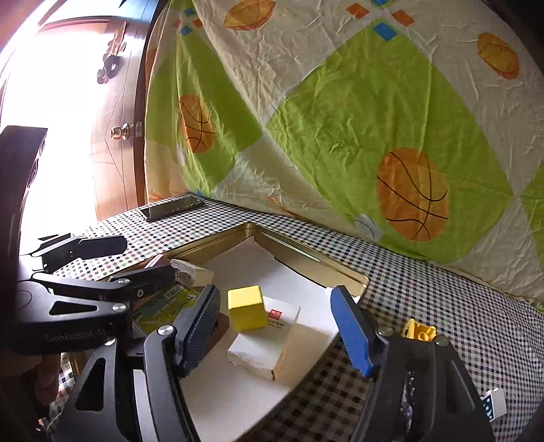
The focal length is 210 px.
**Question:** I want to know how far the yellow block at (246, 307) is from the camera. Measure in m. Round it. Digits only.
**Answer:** 0.16

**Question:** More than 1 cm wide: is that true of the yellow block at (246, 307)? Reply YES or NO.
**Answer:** YES

